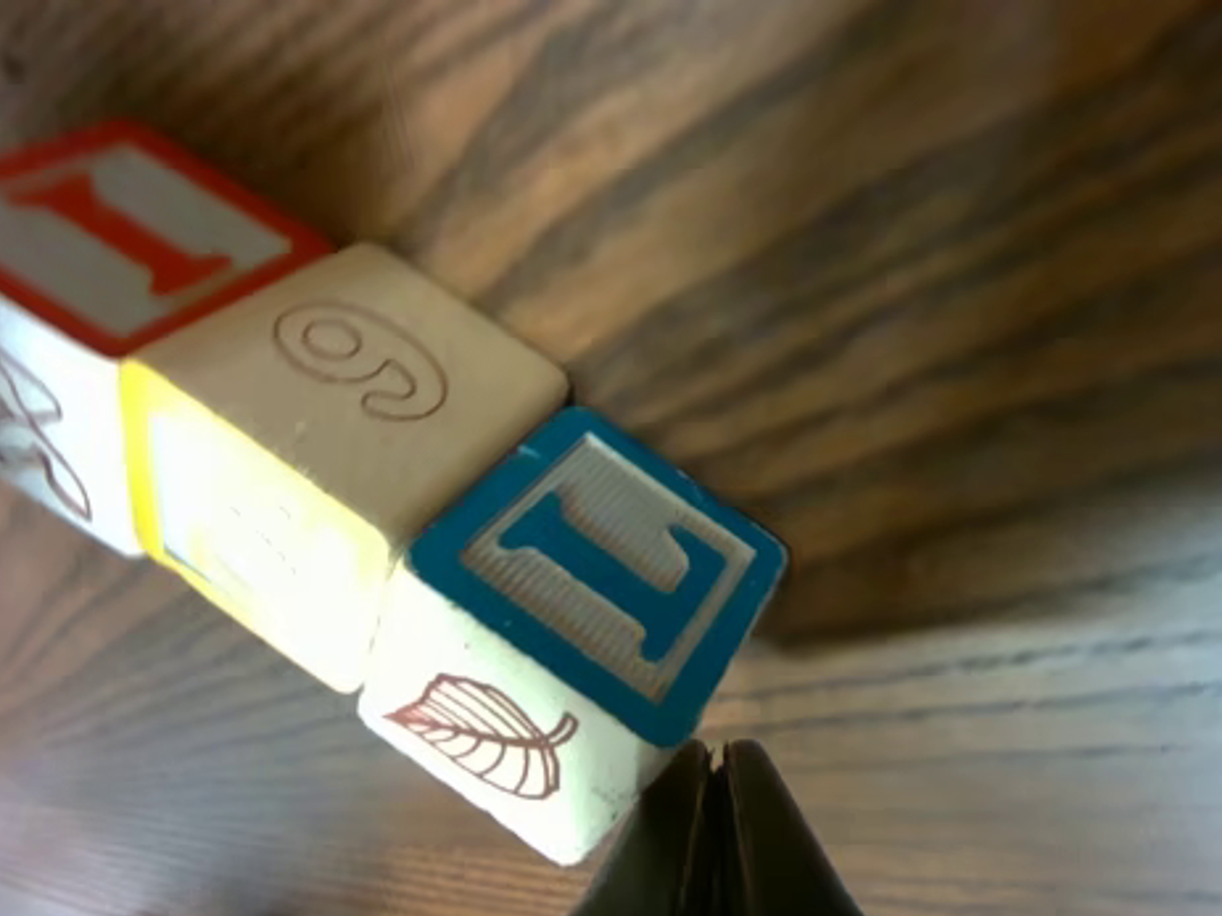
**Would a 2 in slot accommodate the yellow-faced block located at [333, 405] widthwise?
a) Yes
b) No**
a

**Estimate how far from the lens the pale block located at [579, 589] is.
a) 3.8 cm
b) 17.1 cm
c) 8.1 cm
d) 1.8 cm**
c

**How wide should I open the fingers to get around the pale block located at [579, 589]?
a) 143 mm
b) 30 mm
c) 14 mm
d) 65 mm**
b

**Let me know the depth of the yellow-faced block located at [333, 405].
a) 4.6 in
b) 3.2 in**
b

